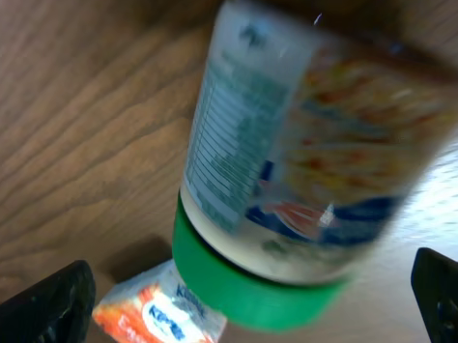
Wrist camera view: which way, up or down, to aim the gripper at the packet at (x=149, y=312)? Reply in plain English.
In the picture, down.
How much further along its pointing direction must the tool tip go to reach the level of the packet at (x=149, y=312)? Reply in plain English.
Around 58 millimeters to go.
is the packet at (x=149, y=312) more right than the gripper fingers
True or false?
false
Report the horizontal and vertical correction that brings the gripper in line with the green cap at (x=263, y=304). Reply in plain English.
Correction is 5 millimeters right and 2 millimeters down.
